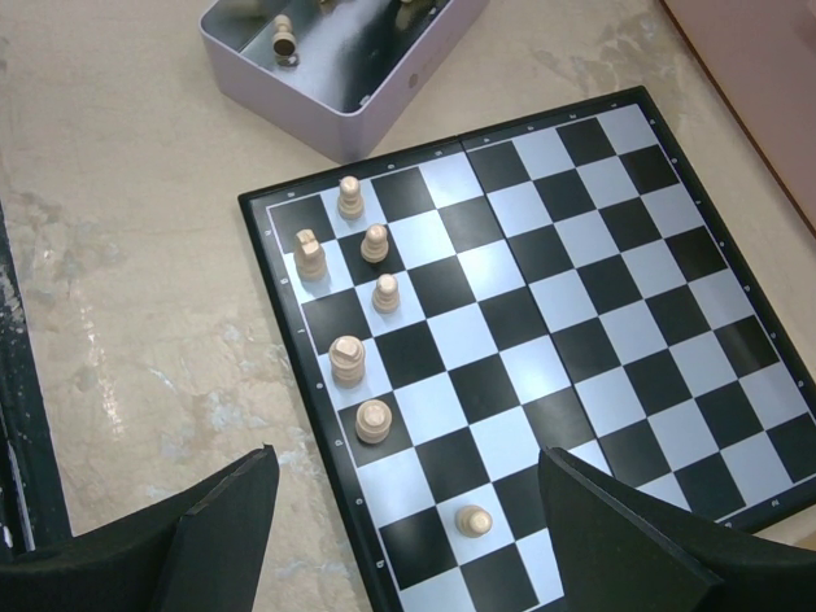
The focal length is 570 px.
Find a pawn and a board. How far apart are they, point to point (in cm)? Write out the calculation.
Pawn: pixel (352, 204), depth ≈ 32.7 cm
Board: pixel (580, 336), depth ≈ 32.5 cm
Difference in the image plane ≈ 15.3 cm
Depth difference = 32.7 - 32.5 = 0.2 cm
Straight-line distance = √(difference in the image plane² + depth difference²) = √(15.3² + 0.2²) = 15.3 cm
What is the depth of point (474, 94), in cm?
39.1
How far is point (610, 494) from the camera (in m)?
0.101
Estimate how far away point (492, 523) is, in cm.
29.0
